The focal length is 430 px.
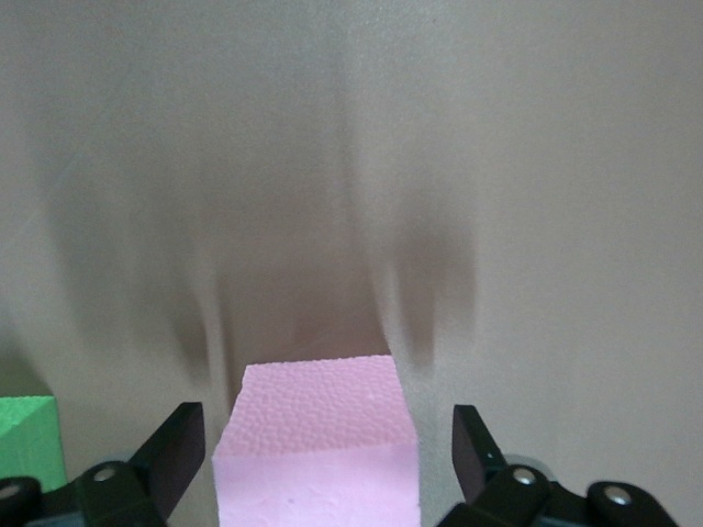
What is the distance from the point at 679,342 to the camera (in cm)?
18.1

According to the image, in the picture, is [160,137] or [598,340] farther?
[598,340]

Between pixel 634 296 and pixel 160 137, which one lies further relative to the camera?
pixel 634 296

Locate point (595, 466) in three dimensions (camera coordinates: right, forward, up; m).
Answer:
(0.109, 0.190, -0.089)

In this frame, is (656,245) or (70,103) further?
(656,245)

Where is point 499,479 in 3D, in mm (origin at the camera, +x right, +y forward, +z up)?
(36, 105, -52)

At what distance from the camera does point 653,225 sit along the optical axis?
17.0 centimetres

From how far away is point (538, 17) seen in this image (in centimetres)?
15.2

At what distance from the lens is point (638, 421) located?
0.187 metres

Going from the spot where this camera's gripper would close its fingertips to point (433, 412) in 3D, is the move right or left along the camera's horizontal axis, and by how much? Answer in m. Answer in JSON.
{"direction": "right", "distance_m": 0.044}

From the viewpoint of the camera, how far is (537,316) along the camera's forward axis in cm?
17.5

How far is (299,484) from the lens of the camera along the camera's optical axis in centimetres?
11.5

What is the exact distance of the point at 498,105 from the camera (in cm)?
15.8

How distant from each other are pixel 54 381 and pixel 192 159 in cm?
10.6

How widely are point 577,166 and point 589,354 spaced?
0.079 metres

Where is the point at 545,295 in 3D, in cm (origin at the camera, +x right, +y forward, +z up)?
(7.8, 17.3, -1.1)

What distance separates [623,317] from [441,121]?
11.2 centimetres

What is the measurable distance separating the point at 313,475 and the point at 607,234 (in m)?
0.144

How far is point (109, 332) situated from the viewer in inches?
6.54

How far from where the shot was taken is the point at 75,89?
0.486 ft

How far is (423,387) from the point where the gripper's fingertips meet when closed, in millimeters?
43

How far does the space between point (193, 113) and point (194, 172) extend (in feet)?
0.069

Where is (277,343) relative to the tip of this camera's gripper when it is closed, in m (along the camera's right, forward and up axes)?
(-0.021, 0.007, 0.032)

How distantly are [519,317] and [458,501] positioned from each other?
0.088 meters

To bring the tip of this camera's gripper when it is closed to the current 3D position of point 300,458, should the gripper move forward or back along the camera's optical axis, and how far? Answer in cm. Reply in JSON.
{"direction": "back", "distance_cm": 5.1}
